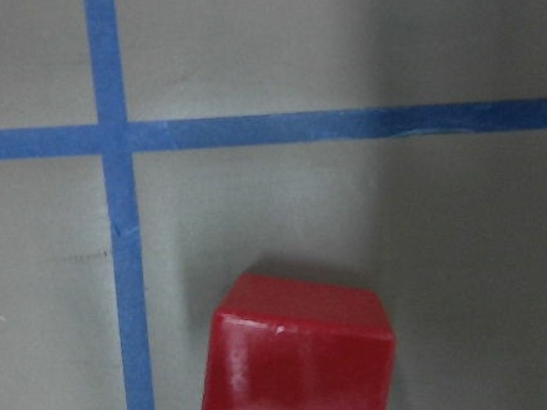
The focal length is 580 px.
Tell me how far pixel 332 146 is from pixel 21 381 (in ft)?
0.45

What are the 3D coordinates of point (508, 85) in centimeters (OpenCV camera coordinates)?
(7.7, -3.9, 18.7)

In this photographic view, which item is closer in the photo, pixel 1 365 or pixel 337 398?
pixel 337 398

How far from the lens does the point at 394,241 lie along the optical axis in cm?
19.4

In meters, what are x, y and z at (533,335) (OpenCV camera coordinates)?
(0.090, 0.045, 0.194)

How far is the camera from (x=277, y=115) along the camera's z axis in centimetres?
19.4

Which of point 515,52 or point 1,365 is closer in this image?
point 515,52

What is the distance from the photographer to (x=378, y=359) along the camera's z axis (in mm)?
152

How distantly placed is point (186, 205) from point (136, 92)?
4.0 centimetres

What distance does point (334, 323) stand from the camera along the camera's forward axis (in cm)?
15.7

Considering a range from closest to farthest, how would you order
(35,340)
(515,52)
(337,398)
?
1. (337,398)
2. (515,52)
3. (35,340)

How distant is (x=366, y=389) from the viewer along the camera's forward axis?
15.3cm

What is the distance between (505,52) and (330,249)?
86 millimetres

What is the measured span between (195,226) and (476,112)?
10.1cm

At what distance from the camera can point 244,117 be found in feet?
0.64

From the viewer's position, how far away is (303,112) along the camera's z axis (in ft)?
0.63

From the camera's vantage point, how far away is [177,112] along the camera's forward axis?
0.20m

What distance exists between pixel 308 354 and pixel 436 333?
64 mm

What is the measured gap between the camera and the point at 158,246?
0.658ft

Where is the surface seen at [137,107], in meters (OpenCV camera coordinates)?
(-0.045, -0.032, 0.197)

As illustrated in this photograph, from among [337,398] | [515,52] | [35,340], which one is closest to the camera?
[337,398]

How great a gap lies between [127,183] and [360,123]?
8.1 cm

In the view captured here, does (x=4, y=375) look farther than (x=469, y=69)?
Yes
